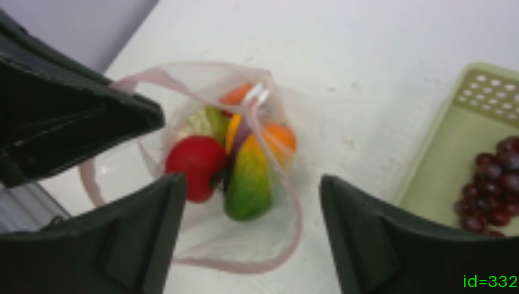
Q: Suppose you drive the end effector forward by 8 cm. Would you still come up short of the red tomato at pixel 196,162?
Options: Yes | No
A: Yes
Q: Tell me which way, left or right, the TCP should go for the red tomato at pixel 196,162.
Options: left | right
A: left
